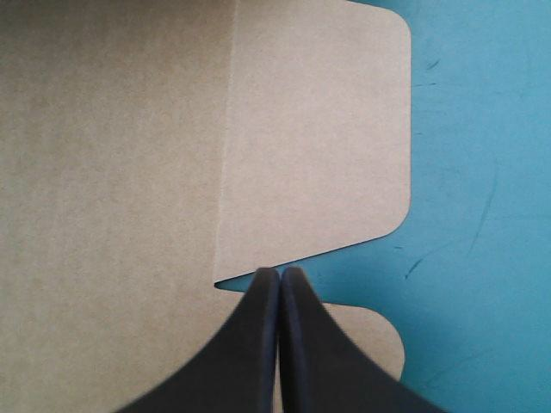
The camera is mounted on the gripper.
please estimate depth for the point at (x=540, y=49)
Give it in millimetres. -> 213 millimetres.
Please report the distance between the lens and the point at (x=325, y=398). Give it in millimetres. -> 62 millimetres.
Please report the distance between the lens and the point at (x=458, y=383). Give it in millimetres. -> 191 millimetres.
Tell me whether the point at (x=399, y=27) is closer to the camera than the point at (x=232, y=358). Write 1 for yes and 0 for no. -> 0
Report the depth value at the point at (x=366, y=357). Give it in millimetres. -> 77 millimetres.
